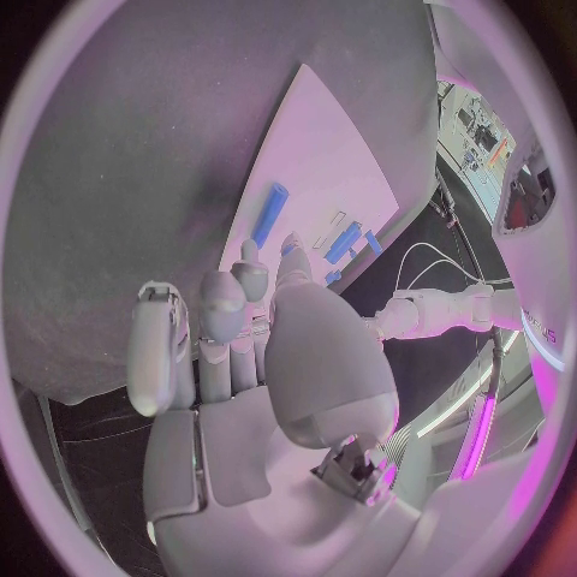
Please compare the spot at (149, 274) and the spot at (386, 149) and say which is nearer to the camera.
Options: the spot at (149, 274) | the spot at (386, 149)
the spot at (149, 274)
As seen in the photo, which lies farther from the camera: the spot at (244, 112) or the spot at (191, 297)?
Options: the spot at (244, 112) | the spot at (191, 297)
the spot at (191, 297)
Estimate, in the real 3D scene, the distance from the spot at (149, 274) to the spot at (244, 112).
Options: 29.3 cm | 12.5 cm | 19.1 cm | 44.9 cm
12.5 cm
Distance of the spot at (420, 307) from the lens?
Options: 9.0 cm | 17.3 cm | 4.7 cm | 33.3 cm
33.3 cm
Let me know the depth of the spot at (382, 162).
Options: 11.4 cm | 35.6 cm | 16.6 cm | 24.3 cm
16.6 cm
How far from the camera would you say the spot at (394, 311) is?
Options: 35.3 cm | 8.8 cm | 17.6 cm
35.3 cm
